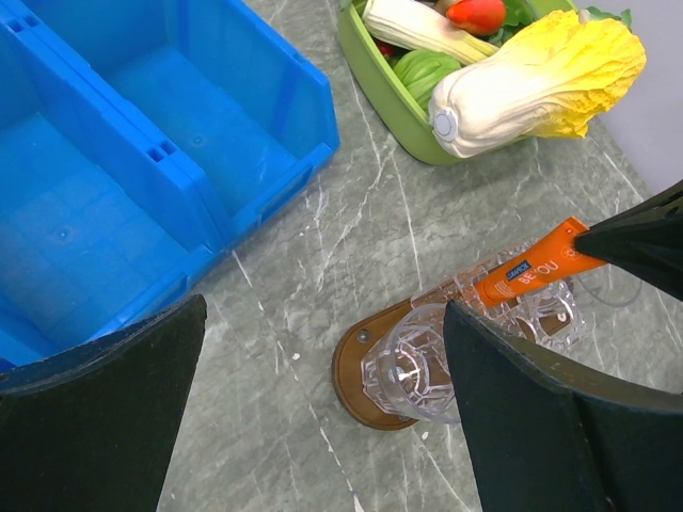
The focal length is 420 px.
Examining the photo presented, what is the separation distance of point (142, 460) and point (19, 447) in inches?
1.75

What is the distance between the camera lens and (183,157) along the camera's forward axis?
0.293 meters

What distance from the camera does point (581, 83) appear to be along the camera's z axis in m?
0.386

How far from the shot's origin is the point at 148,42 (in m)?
0.423

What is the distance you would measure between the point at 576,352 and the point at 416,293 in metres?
0.207

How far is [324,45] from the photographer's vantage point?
52.2cm

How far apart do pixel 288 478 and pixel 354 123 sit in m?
0.378

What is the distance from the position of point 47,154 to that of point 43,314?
5.81 inches

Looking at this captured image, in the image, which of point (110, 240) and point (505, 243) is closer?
point (110, 240)

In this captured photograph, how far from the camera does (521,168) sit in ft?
1.807

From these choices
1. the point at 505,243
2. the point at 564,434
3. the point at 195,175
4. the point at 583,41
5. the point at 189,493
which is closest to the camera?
the point at 564,434

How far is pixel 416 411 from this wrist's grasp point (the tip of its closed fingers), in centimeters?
16.6

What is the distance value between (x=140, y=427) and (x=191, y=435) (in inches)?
10.36

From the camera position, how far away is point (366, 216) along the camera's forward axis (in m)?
0.454

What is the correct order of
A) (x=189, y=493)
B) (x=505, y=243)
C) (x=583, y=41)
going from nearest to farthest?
(x=189, y=493) < (x=583, y=41) < (x=505, y=243)

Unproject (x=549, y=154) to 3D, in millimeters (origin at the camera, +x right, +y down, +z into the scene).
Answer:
(291, -145, 577)

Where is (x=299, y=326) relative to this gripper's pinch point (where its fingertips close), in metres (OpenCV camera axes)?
(-0.032, 0.046, 0.241)

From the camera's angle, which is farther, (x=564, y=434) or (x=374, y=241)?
(x=374, y=241)

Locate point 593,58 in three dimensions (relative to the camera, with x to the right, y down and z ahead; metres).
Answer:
(0.234, -0.185, 0.382)

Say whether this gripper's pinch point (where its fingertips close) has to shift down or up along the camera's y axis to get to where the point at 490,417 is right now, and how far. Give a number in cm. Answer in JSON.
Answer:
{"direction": "down", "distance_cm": 2.2}

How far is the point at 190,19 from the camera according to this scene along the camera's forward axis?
0.404 m

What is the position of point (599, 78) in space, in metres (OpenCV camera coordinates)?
(0.244, -0.170, 0.389)

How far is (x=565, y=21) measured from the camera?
0.402 metres

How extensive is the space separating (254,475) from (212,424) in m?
0.053

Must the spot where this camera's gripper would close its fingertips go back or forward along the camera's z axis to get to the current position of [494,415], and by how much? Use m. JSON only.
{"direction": "back", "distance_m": 0.048}

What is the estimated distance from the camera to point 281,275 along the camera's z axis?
40.2cm

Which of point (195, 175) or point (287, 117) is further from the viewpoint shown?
point (287, 117)
